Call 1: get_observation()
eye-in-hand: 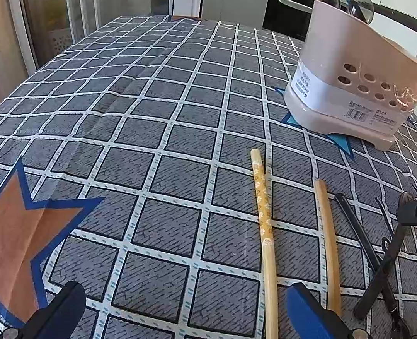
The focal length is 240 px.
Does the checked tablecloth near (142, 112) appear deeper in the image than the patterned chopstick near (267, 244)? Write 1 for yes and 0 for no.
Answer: 1
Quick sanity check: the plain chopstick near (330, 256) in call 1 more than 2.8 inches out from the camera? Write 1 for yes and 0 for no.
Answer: 1
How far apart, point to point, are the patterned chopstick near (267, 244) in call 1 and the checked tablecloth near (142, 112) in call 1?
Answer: 6.3 inches
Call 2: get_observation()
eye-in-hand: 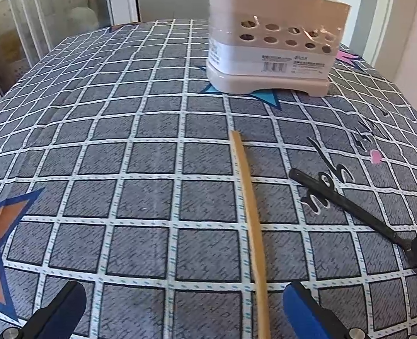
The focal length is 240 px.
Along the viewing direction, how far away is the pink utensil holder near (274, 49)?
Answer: 8.8 inches
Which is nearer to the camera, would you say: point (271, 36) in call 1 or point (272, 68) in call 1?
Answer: point (272, 68) in call 1
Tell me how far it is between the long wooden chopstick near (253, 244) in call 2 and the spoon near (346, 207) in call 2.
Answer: 3.3 inches
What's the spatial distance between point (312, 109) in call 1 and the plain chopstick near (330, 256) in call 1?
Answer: 5.9 inches
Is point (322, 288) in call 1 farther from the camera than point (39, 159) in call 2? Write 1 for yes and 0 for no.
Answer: 0
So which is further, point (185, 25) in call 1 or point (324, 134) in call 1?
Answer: point (185, 25) in call 1
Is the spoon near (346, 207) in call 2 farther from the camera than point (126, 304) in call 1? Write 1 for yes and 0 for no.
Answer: 1
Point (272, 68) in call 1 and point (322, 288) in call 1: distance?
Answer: 12.3 inches
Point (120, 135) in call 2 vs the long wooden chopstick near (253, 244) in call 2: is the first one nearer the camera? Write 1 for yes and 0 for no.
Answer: 0
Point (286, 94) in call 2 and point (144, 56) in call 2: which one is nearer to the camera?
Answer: point (286, 94) in call 2
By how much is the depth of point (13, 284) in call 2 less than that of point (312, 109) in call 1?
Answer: 4.7 inches
